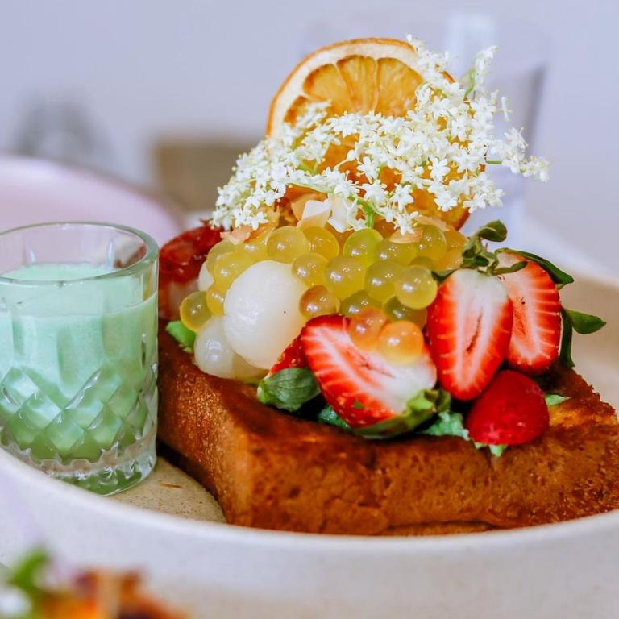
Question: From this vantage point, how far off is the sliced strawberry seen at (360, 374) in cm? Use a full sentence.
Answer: The image puts the sliced strawberry seen at (360, 374) at a depth of 37.5 centimetres.

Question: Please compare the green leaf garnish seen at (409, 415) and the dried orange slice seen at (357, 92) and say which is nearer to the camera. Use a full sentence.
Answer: Between the dried orange slice seen at (357, 92) and the green leaf garnish seen at (409, 415), the nearer to the camera turns out to be the green leaf garnish.

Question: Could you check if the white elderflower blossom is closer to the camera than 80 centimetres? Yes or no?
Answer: Yes

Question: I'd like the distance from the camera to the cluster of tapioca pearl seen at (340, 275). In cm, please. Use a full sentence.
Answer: The cluster of tapioca pearl seen at (340, 275) has a depth from the camera of 39.5 centimetres.

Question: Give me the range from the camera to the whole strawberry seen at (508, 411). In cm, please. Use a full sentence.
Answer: From where the picture was taken, the whole strawberry seen at (508, 411) is about 38.2 centimetres away.

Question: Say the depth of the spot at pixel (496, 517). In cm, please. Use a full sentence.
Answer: The estimated depth of the spot at pixel (496, 517) from the camera is 38.8 centimetres.

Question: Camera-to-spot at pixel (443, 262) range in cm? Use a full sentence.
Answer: The distance from the camera to the spot at pixel (443, 262) comes out to 40.7 centimetres.

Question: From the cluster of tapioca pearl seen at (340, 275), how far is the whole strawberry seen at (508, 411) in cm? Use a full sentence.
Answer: A string stretched from the cluster of tapioca pearl seen at (340, 275) to the whole strawberry seen at (508, 411) would measure 6.2 centimetres.

